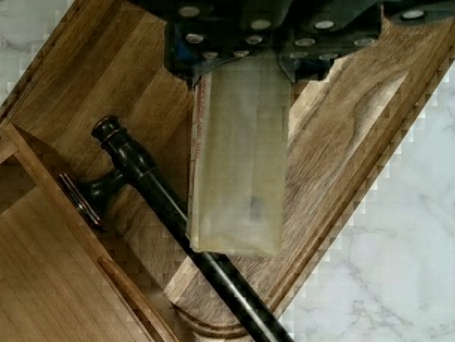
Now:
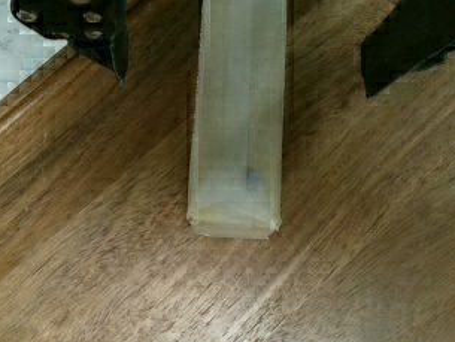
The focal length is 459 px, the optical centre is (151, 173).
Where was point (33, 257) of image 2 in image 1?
[128, 41]
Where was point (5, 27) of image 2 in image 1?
out of view
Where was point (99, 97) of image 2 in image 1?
out of view
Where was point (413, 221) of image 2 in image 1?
out of view
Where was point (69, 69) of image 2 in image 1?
out of view
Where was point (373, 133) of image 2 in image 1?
out of view
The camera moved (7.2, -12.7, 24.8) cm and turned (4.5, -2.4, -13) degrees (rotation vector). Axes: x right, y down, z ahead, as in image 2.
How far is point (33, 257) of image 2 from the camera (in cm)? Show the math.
Same point in image 1: (128, 41)
Lens distortion: small
Without the rotation = (128, 41) rotated by (-4.5, 2.4, 13) degrees = (173, 79)
Disparity in y = 79 - 257 = -178 px
Pixels from centre = 79 - 173 = -94 px
Depth = (focal length · move down - pixels from centre · move ahead) / disparity = (459 · (-12.7) - (-94) · 24.8) / (-178) = (-5829.3 - (-2331.2)) / (-178) = -3498.1 / (-178) = 19.7 cm
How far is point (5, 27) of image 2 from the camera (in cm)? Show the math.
Same point in image 1: out of view, so can't triangulate
Depth by eye ≈ 24.6 cm
